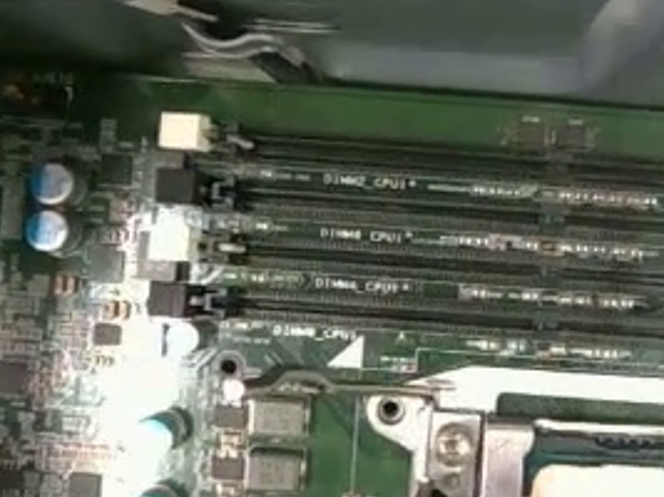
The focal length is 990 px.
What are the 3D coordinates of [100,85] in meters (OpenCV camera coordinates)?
(-0.046, -0.033, 0.203)

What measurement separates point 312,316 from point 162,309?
0.031 metres

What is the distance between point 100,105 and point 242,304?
4.9 cm

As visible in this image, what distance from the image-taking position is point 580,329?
7.61 inches

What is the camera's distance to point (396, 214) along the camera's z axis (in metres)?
0.196

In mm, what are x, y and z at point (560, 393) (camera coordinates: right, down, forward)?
(46, 29, 192)

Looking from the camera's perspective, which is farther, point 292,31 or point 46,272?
point 46,272

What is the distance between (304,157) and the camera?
0.197 meters

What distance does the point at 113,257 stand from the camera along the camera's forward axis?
201 mm

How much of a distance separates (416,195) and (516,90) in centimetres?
2.9

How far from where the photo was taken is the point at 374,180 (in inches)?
7.74

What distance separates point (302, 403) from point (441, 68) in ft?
0.233

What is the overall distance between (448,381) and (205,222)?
5.7cm

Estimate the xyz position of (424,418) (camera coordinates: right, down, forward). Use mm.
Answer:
(18, 34, 193)

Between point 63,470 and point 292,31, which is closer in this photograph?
point 292,31

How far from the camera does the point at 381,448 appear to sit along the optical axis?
197 mm

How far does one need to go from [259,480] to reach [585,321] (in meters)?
0.071

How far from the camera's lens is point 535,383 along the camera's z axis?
193 mm

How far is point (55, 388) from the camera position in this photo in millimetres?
202

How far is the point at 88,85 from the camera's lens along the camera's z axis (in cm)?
20.3
